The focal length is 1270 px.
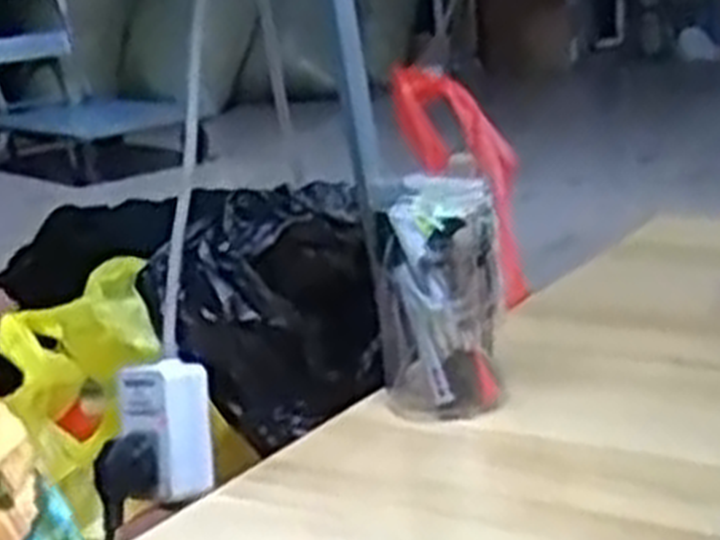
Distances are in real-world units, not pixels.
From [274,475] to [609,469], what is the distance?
0.659 ft

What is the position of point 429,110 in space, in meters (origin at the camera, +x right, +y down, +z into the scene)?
(0.064, -0.147, 1.169)

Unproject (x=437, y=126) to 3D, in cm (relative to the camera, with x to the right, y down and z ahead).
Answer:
(7.2, -13.3, 117.3)

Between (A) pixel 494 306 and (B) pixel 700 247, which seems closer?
(A) pixel 494 306

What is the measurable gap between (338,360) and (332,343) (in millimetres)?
14

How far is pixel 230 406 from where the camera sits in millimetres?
853

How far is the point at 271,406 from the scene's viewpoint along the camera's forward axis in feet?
2.801

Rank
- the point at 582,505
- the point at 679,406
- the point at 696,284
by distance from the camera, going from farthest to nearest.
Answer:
the point at 696,284 → the point at 679,406 → the point at 582,505

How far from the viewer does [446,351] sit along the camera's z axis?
0.823 metres

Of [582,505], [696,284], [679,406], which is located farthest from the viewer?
[696,284]

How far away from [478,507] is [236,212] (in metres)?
0.286

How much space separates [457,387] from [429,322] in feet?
0.167

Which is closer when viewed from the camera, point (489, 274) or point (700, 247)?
point (489, 274)

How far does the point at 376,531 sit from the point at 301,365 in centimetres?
21.3

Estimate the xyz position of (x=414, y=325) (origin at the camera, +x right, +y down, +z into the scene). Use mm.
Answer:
(36, 36, 825)

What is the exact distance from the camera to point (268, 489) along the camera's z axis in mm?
743

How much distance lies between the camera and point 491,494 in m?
0.715

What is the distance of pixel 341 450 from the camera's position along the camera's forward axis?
0.820 meters

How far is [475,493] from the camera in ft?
2.362

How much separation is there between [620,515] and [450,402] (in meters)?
0.171

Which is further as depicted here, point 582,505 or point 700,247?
point 700,247

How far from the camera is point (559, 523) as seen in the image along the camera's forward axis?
2.205 ft

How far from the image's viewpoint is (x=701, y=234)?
3.966 ft
